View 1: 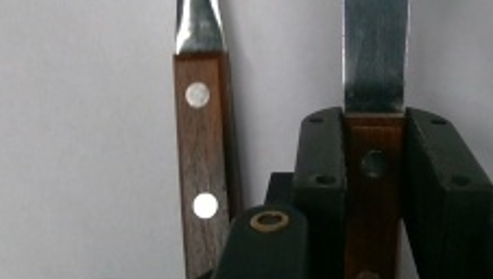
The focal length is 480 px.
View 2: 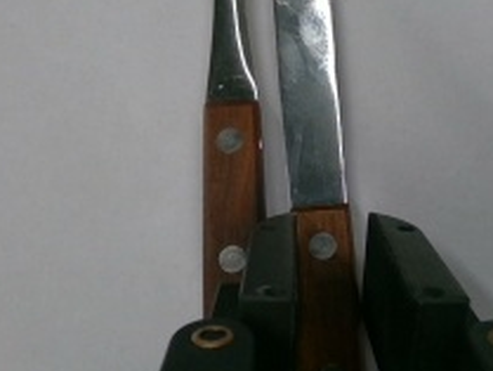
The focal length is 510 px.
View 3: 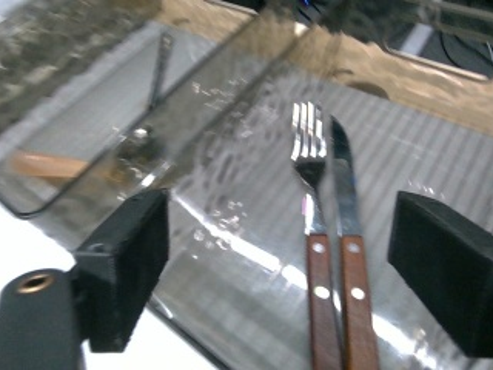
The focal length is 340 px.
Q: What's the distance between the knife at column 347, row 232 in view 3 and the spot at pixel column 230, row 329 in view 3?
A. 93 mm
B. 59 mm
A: A
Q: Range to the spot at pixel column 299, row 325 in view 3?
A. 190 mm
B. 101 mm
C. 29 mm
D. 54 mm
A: A
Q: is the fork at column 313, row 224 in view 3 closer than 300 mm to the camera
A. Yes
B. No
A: A
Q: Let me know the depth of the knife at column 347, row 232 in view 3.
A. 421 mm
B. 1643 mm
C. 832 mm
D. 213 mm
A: D
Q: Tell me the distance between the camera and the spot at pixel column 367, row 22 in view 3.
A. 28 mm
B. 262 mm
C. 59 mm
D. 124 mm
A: B
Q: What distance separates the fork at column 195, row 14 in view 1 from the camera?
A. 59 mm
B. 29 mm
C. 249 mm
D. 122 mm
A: D
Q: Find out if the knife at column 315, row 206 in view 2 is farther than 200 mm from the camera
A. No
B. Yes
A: A
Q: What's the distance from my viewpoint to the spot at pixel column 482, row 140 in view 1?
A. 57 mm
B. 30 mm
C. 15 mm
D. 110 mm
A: D
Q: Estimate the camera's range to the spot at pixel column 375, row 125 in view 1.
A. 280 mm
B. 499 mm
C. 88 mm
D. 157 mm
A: C
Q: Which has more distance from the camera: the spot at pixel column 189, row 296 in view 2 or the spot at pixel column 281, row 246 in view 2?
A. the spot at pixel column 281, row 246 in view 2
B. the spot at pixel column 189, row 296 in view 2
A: B
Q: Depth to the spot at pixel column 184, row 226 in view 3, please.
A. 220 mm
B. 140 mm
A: A
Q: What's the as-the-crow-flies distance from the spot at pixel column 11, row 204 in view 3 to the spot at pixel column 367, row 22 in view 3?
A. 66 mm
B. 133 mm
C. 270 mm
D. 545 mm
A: C
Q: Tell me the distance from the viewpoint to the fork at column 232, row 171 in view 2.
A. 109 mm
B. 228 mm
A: A
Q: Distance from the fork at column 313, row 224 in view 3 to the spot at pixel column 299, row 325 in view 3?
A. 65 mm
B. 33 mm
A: A
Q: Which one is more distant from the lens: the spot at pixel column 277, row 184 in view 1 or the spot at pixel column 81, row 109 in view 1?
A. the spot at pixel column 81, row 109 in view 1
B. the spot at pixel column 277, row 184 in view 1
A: A
